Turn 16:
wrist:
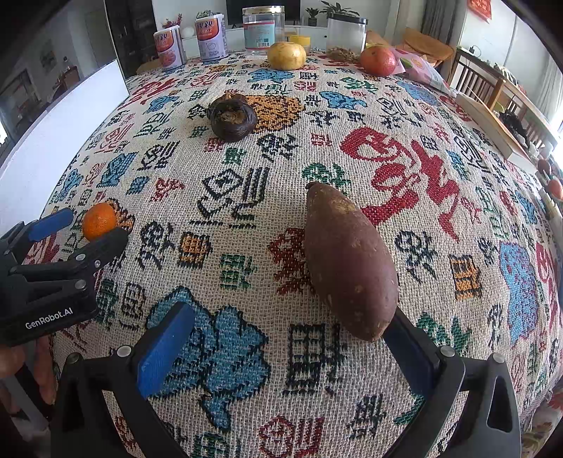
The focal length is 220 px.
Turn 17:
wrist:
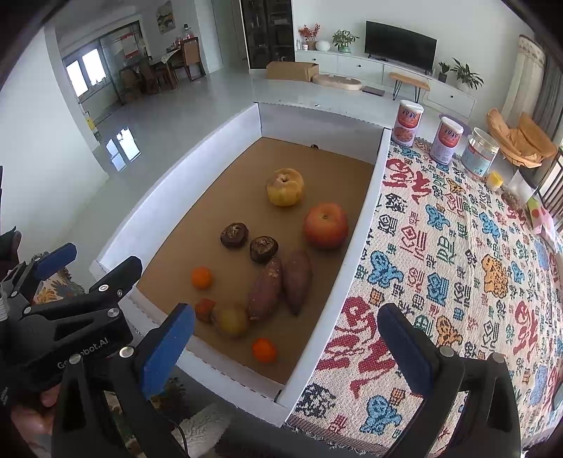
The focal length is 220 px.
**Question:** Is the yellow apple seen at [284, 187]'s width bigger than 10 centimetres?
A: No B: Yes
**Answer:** A

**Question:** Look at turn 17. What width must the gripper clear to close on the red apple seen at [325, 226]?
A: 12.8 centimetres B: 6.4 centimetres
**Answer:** B

